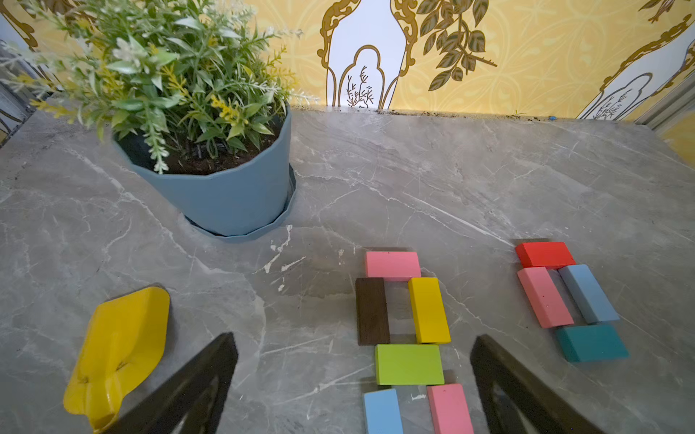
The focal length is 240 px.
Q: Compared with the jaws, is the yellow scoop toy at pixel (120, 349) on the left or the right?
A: Left
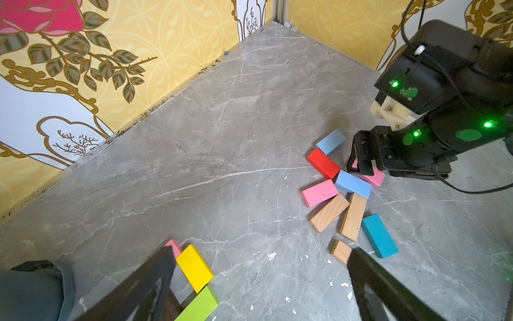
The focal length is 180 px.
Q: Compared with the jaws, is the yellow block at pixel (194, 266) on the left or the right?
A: Left
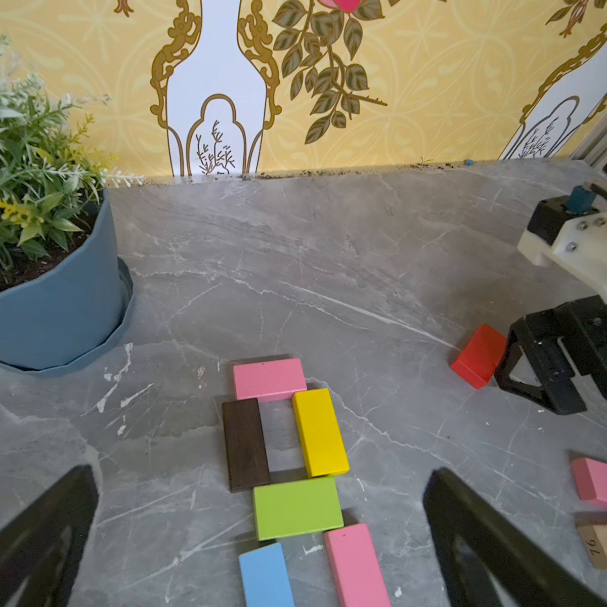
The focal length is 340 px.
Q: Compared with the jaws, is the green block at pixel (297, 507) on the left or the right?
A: Right
